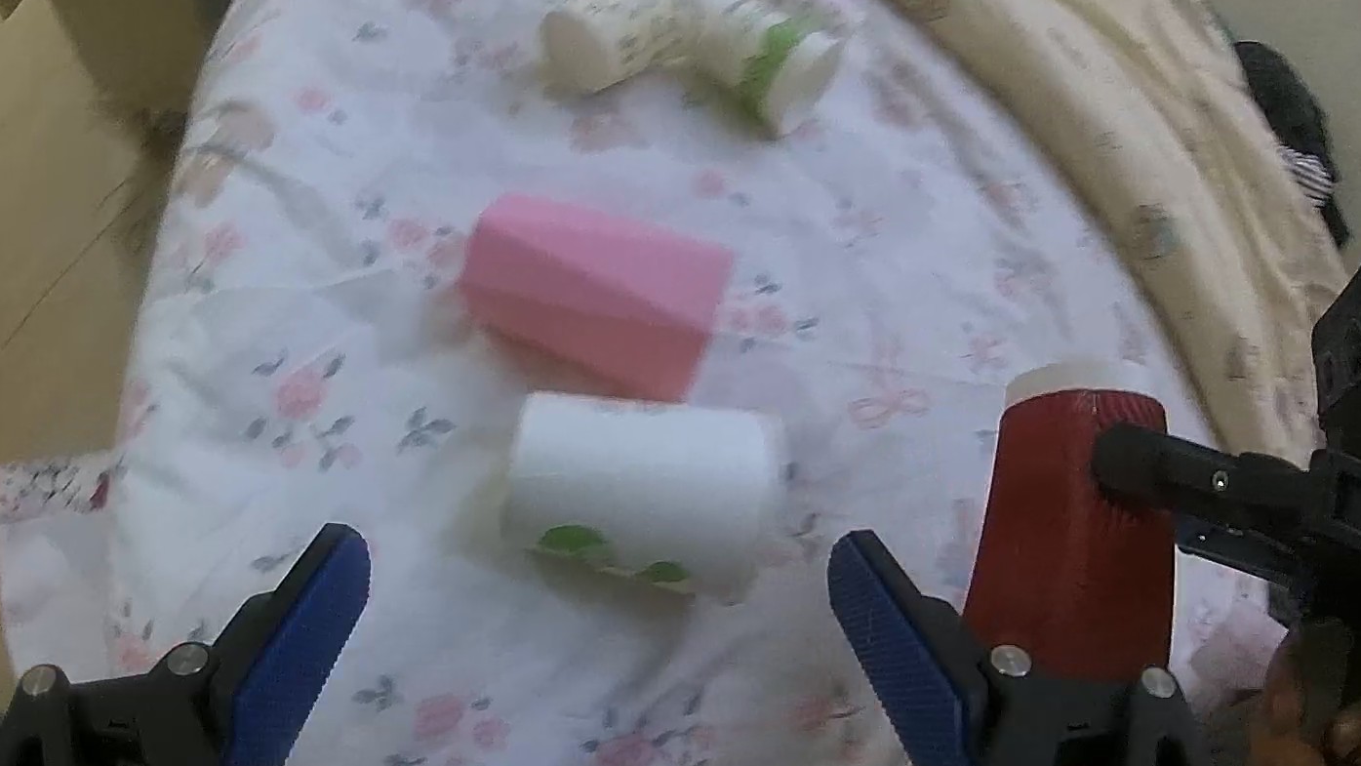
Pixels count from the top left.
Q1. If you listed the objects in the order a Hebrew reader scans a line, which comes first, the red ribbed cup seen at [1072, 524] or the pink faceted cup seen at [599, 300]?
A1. the red ribbed cup

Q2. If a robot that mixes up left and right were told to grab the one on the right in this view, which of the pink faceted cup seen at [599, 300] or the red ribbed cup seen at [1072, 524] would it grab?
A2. the pink faceted cup

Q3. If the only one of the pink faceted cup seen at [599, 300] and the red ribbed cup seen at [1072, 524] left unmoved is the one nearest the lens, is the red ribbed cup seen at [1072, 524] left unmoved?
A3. yes

